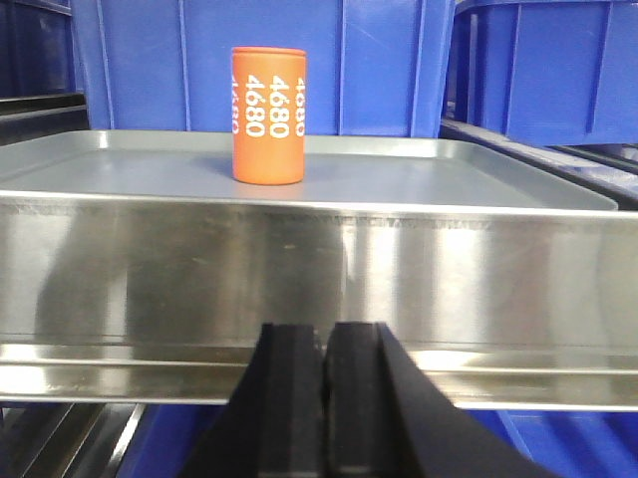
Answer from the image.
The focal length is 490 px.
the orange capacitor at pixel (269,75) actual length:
8.2 cm.
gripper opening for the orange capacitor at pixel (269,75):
4.5 cm.
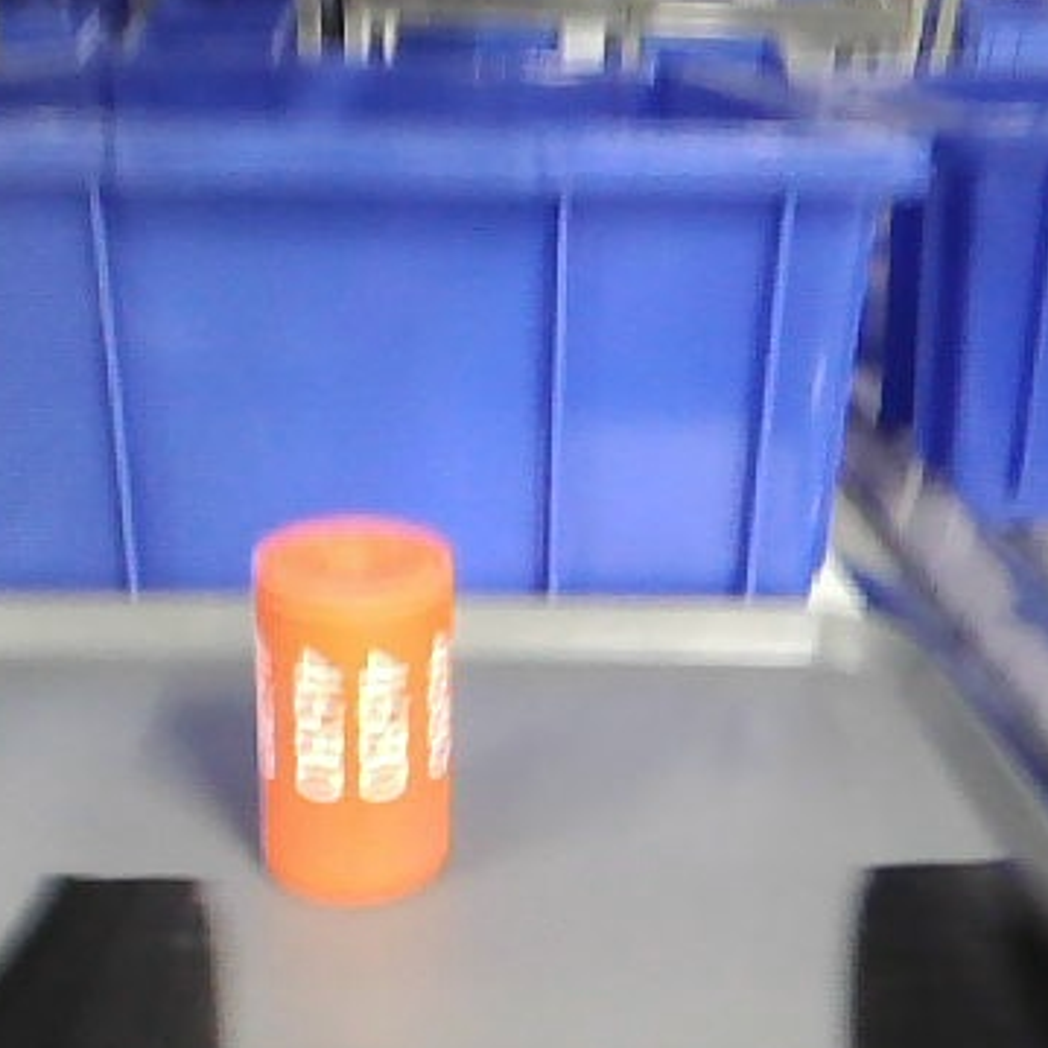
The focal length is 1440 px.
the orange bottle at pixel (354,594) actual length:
9.3 cm.
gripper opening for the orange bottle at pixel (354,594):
4.5 cm.
